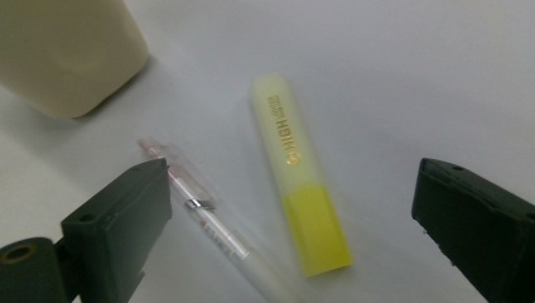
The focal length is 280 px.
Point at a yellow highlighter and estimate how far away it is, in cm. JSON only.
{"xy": [323, 253], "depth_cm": 12.5}
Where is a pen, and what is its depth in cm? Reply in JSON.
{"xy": [252, 268], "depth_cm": 13.2}
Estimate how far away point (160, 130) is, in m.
0.177
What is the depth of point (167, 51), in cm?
20.7
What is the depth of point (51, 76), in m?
0.148
